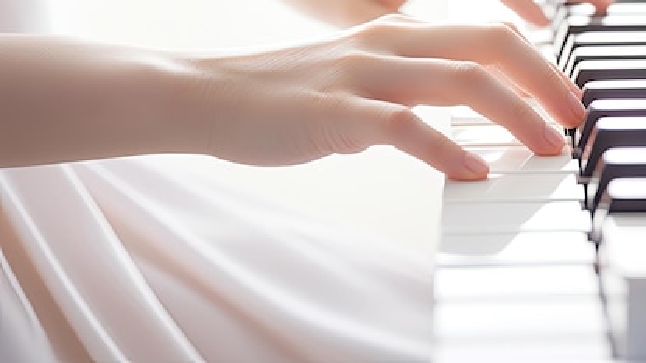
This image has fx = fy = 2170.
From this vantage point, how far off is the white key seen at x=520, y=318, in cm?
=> 57.6 cm.
